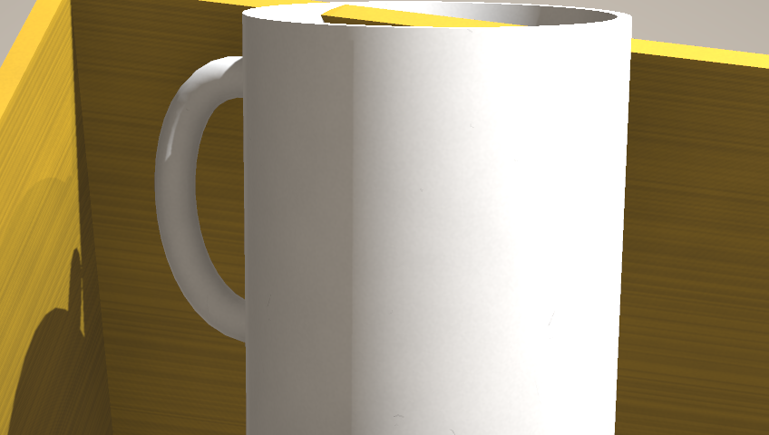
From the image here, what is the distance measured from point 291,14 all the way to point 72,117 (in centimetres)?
6.6

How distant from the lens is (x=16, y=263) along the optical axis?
1.118 feet

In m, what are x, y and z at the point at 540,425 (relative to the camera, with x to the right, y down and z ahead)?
(0.032, 0.042, 0.305)

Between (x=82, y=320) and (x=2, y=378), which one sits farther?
(x=82, y=320)

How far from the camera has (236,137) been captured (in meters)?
0.379

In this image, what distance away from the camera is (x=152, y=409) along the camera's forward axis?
0.454m

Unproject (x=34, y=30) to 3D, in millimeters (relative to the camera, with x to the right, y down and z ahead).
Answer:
(-79, -43, 340)

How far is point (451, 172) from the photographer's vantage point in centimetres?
28.8

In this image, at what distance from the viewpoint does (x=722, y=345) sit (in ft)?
1.335

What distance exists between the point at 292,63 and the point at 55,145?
0.294 ft

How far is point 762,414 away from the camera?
423 millimetres

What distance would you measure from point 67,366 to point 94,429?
0.047 meters

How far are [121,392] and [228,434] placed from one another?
35mm

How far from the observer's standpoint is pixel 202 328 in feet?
1.404

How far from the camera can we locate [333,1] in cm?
228.7

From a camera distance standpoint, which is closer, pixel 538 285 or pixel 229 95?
pixel 538 285

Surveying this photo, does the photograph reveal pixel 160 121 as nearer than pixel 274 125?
No
